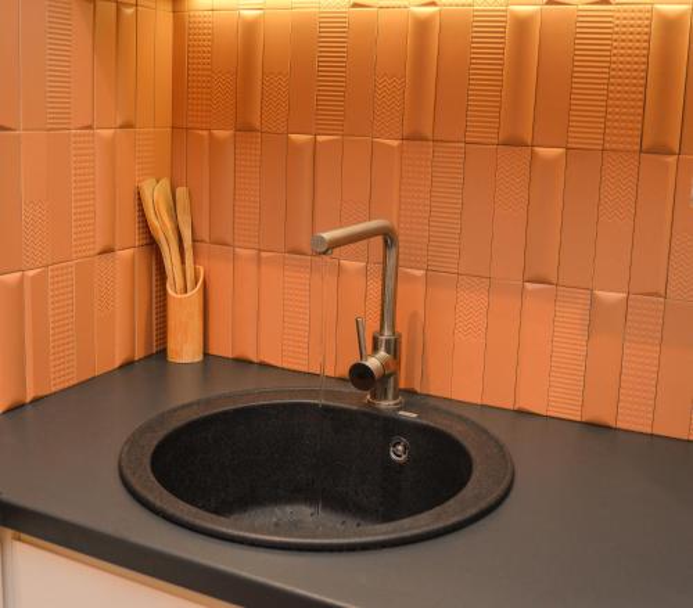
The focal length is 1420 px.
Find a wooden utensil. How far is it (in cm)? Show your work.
Pixel: (169, 231)
Opposite edges: (161, 179), (180, 292)
Size in the image = √((180 - 161)² + (292 - 179)²) = 115 px
Real size ≈ 17.4 cm
Distance = focal length · real size / size in the image = 1420 · 17.4 / 115 = 214.9 cm
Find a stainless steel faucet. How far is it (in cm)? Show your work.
Pixel: (387, 337)
Opposite edges: (361, 223), (387, 407)
Size in the image = √((387 - 361)² + (407 - 223)²) = 186 px
Real size ≈ 25.6 cm
Distance = focal length · real size / size in the image = 1420 · 25.6 / 186 = 195.4 cm
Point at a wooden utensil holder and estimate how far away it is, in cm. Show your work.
Pixel: (186, 322)
Opposite edges: (182, 362), (196, 266)
Size in the image = √((196 - 182)² + (362 - 266)²) = 97 px
Real size ≈ 14.7 cm
Distance = focal length · real size / size in the image = 1420 · 14.7 / 97 = 215.2 cm
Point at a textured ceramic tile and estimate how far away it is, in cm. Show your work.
Pixel: (628, 78)
Opposite edges: (621, 148), (635, 6)
Size in the image = √((635 - 621)² + (148 - 6)²) = 143 px
Real size ≈ 18.9 cm
Distance = focal length · real size / size in the image = 1420 · 18.9 / 143 = 187.7 cm
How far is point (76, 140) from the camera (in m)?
1.989
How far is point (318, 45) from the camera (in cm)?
204.9
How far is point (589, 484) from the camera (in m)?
1.793
